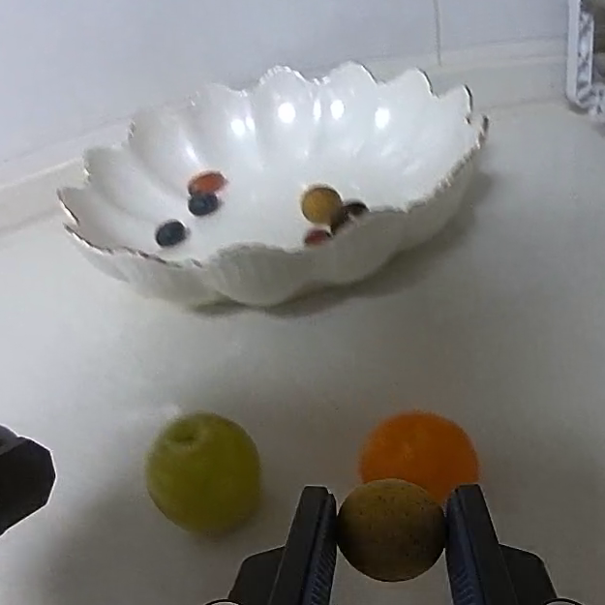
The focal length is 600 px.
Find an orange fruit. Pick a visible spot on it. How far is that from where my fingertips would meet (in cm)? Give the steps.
Where the fingertips would meet: at (395, 506), depth ≈ 12.9 cm
Orange fruit: at (421, 447), depth ≈ 21.8 cm
Forward = object depth − fingertip depth = 21.8 − 12.9 = 8.9 cm
Right of the fingertips ≈ 1.0 cm
Down from the fingertips ≈ 0.2 cm
Distance = √(forward² + right² + down²) = √(8.9² + 1.0² + 0.2²) = 9.0 cm
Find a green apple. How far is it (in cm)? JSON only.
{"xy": [200, 465], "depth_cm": 21.3}
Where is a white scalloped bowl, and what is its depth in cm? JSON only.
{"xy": [394, 146], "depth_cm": 43.3}
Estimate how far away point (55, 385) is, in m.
0.31
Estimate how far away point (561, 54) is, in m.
0.53
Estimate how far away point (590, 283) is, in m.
0.34
